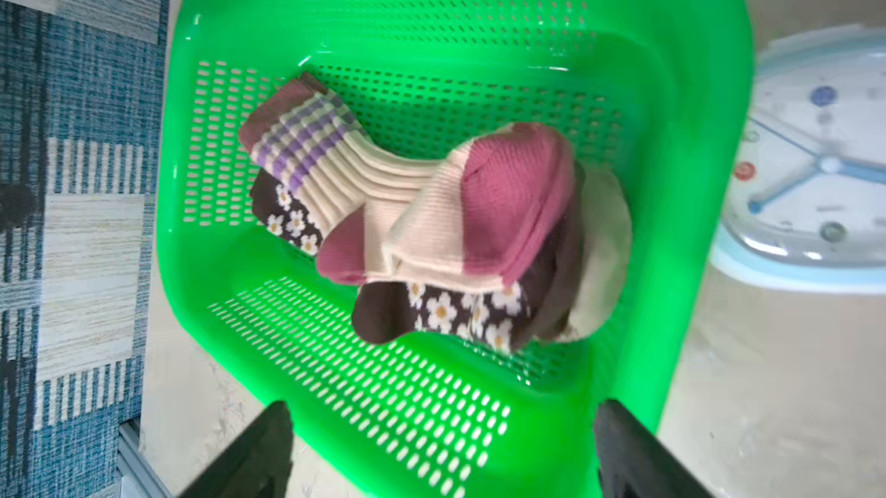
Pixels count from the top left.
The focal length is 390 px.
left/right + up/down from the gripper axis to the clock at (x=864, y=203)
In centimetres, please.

right by 16.3, up by 2.1

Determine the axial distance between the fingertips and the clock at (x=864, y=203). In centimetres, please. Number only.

7.5

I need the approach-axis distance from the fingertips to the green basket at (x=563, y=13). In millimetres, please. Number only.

149

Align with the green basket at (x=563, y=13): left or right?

right

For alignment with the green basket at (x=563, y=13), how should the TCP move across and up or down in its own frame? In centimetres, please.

right by 5.7, up by 8.1

